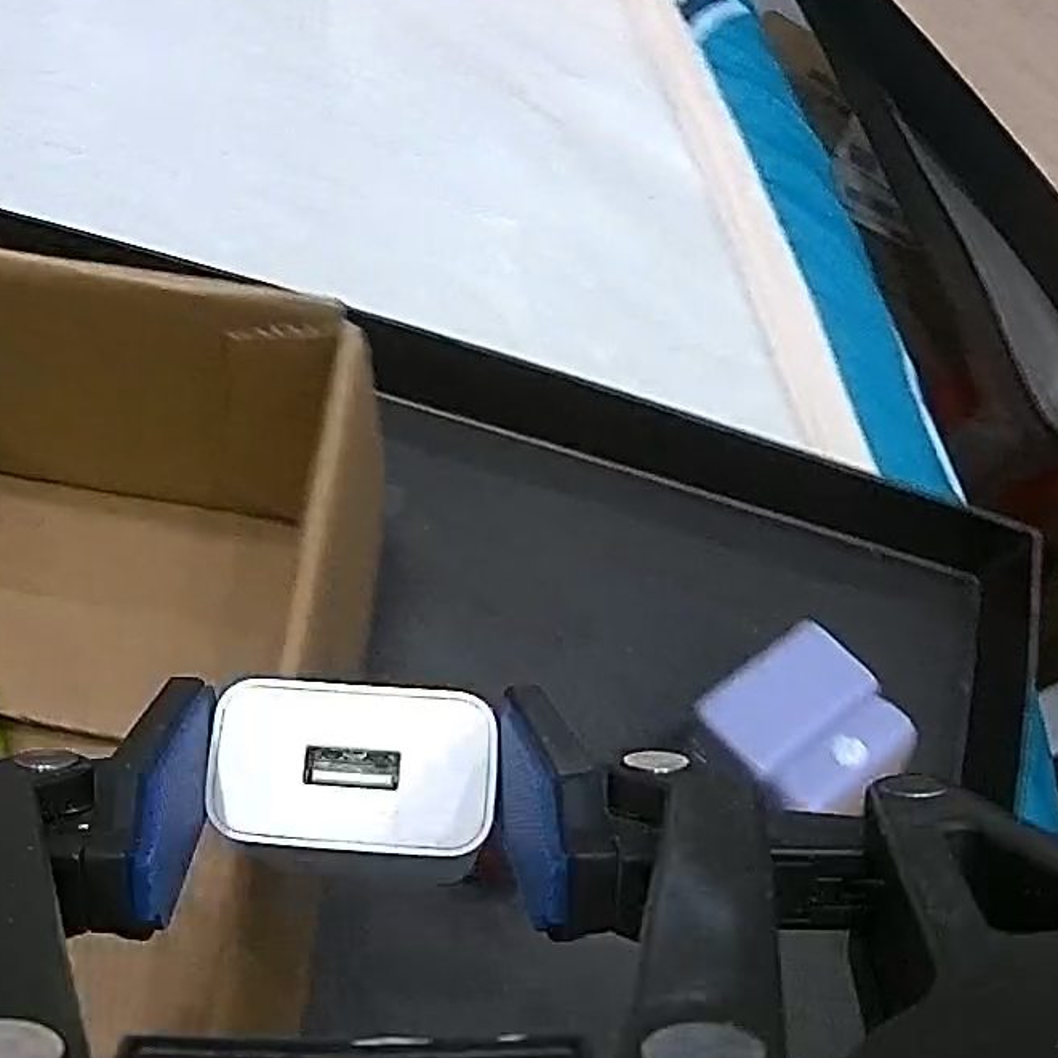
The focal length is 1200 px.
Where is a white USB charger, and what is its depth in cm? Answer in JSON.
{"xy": [354, 777], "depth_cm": 12.8}
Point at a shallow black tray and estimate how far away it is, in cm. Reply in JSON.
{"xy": [724, 548], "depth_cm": 34.2}
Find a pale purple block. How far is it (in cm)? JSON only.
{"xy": [804, 722], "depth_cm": 27.4}
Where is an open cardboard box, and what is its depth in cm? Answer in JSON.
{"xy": [127, 360], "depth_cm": 28.2}
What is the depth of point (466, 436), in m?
0.354
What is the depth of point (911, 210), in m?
0.502
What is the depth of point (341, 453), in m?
0.238
